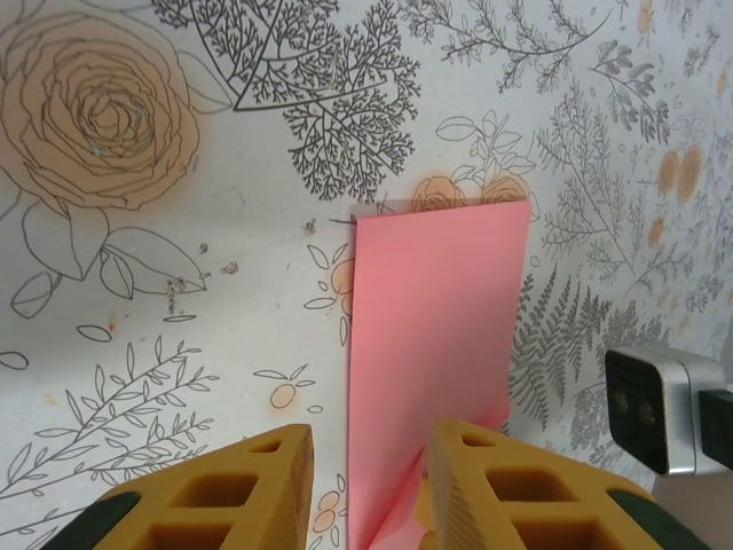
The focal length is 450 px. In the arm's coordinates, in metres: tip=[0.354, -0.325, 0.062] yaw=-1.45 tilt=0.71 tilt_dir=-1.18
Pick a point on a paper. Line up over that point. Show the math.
Paper: at (441, 332)
Spot straight below the gripper: (260, 361)
Gap right in the picture ≈ 0.077 m
Gap up in the picture ≈ -0.011 m (measured in the arm's xy plane; from this camera angle, the point appears above the landing spot)
Picture right, in the arm's axes = (cos(yaw), sin(yaw)) = (cos(-1.45), sin(-1.45)) = (0.121, -0.993)
Picture up, in the arm's axes = (-sin(yaw), cos(yaw)) = (0.993, 0.121)
Move = gap right * picture right + gap up * picture up = 0.077 * (0.121, -0.993) + (-0.011) * (0.993, 0.121) = (-0.002, -0.078) m
Target = tip + move = (0.354, -0.325) + (-0.002, -0.078) = (0.352, -0.403) m
Distance to move = sqrt((-0.002)^2 + (-0.078)^2) = 0.078 m
Lined up to begin with (within 0.02 m)? 0.078 >= 0.02, so no
